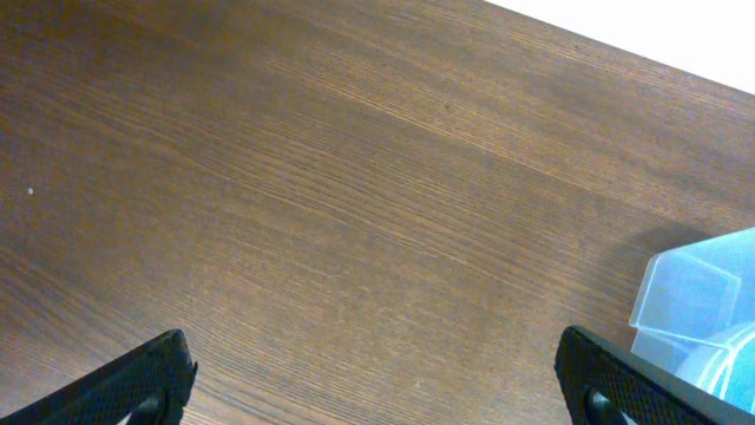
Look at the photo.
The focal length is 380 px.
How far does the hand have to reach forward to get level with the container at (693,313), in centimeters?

16.9 centimetres.

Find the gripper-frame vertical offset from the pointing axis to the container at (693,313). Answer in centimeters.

Down: 13.5 centimetres.

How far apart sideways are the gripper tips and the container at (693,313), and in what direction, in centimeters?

Right: 25.4 centimetres.

